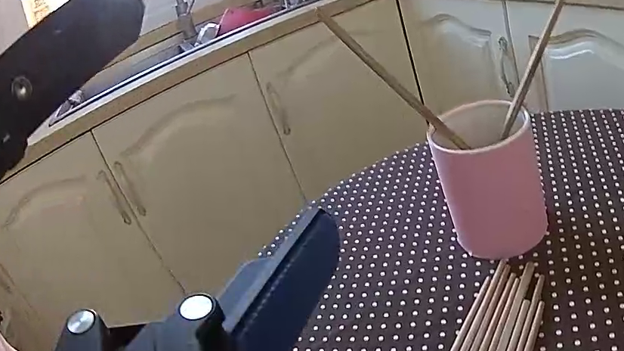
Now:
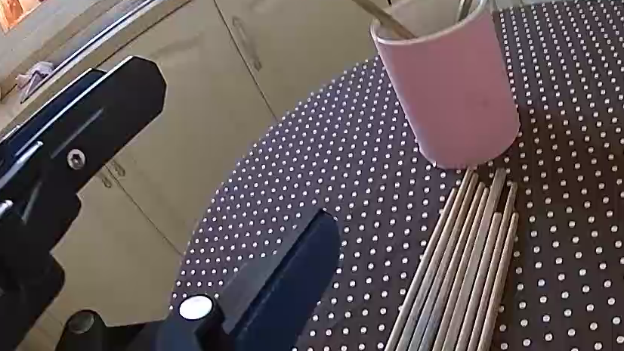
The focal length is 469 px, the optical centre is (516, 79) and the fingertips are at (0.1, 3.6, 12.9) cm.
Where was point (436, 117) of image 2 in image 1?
[475, 214]
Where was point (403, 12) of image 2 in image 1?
[454, 120]
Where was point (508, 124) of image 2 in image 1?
[537, 223]
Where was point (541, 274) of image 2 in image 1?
out of view
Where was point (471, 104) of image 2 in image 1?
[506, 205]
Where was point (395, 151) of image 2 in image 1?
[434, 238]
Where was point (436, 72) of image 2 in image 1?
[480, 176]
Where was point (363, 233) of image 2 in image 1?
[404, 308]
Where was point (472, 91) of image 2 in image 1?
[509, 194]
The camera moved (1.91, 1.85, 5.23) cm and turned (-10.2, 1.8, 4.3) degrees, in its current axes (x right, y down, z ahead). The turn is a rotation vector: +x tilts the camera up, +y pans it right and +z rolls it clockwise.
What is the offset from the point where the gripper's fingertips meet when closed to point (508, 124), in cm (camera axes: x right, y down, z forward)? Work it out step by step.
Match in image 1: (537, 223)
Lens distortion: too large to triangulate
Estimated depth ≈ 34.0 cm
Right of the camera = (x − centre x) × depth ÷ focal length = (508 − 516) × 34.0 ÷ 469 = -0.6 cm
Down from the camera = (y − centre y) × depth ÷ focal length = (124 − 79) × 34.0 ÷ 469 = 3.3 cm
From the fingertips = (right, down, depth) − fingertips = (-0.6, 3.3, 34.0) − (0.1, 3.6, 12.9) = (-0.7, -0.3, 21.1) cm
If I closed now, would that point be between the fingertips? no
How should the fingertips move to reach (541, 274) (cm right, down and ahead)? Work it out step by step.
Match in image 1: out of view, so can't triangulate
Estimated depth ≈ 25.1 cm
Right of the camera ≈ 1.4 cm
Down from the camera ≈ 11.2 cm
From the fingertips = (right, down, depth) − fingertips = (1.4, 11.2, 25.1) − (0.1, 3.6, 12.9) = (1.3, 7.6, 12.2) cm
If I closed now, would that point be between the fingertips? no
